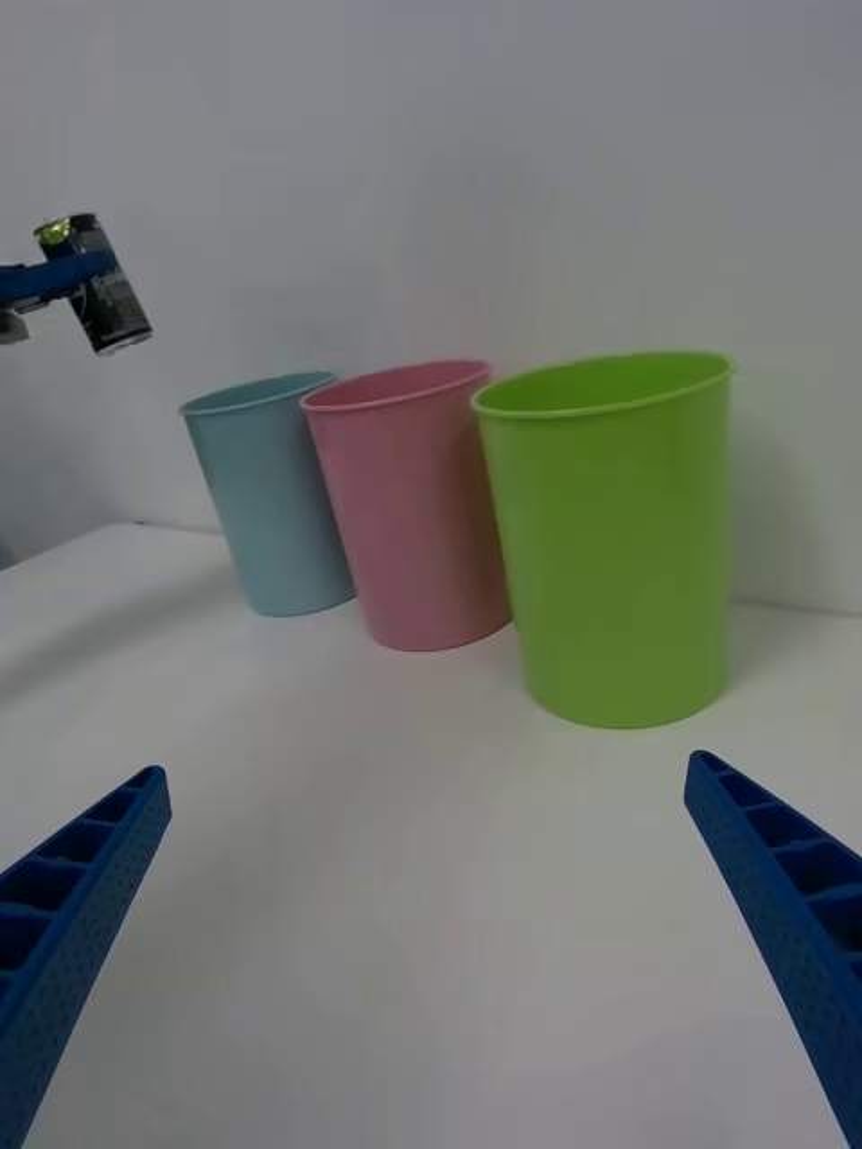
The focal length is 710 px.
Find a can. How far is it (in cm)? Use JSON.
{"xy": [108, 313], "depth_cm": 52.7}
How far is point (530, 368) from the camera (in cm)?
57.8
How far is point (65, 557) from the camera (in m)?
1.039
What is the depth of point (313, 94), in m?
0.571
